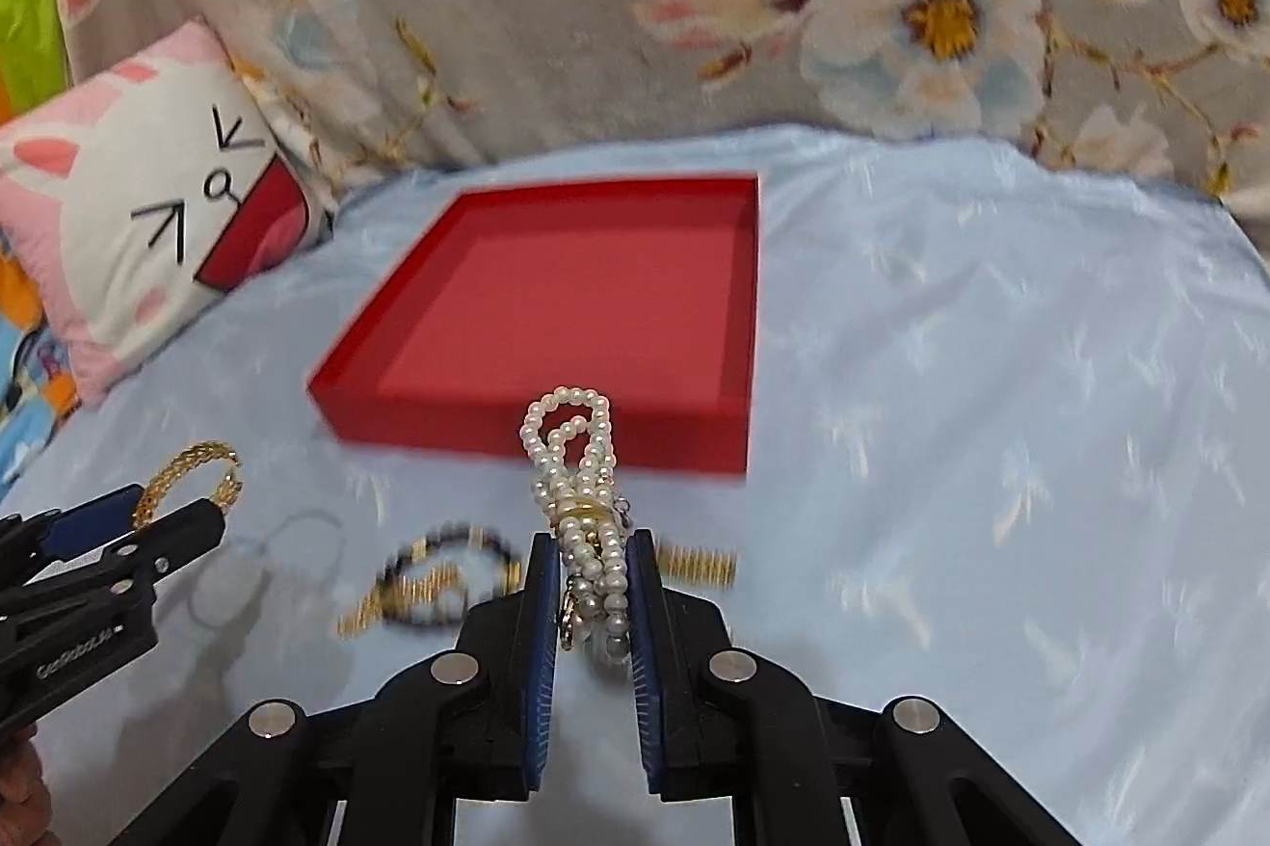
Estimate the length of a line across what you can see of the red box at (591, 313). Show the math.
True size ≈ 25.0 cm
Opposite edges: (370, 298), (755, 325)
Size in pixels = √((755 - 370)² + (325 - 298)²) = 386 px
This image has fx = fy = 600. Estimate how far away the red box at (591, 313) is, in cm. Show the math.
Depth = focal length · true size / size in pixels = 600 · 25.0 / 386 = 38.9 cm
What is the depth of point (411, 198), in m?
0.557
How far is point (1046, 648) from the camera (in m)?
0.179
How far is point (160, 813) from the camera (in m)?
0.041
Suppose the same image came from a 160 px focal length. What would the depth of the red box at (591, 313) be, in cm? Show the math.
Depth = focal length · true size / size in pixels = 160 · 25.0 / 386 = 10.4 cm
